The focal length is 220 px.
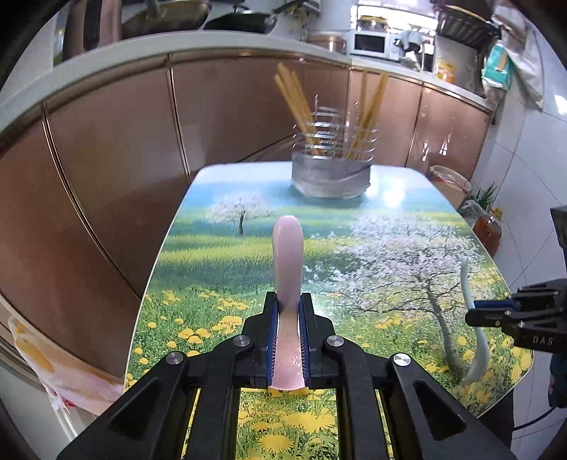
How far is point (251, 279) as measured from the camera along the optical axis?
0.267 meters

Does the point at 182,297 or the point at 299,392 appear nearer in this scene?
the point at 299,392

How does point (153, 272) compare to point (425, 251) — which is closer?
point (153, 272)

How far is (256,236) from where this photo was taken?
0.322 metres

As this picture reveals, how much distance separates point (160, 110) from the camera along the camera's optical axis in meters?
0.318

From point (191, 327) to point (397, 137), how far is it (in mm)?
1388

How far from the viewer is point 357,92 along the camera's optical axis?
104.9 centimetres

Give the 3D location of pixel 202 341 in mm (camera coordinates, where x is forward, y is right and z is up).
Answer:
(205, -92, -108)

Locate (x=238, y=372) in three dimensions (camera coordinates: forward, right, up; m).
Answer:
(0.066, -0.017, -0.047)

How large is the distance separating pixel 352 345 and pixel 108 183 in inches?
17.20

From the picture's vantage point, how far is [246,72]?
44.2cm

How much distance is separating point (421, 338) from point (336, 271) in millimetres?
141

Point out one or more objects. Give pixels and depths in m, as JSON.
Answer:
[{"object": "pink spoon", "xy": [288, 262], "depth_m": 0.102}, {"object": "holder", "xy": [331, 176], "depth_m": 0.351}]

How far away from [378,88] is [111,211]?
0.537 metres

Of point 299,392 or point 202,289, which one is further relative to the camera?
point 202,289

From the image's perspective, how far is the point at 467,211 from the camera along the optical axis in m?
0.891

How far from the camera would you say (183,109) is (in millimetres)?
363

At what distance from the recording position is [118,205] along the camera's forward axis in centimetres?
32.6
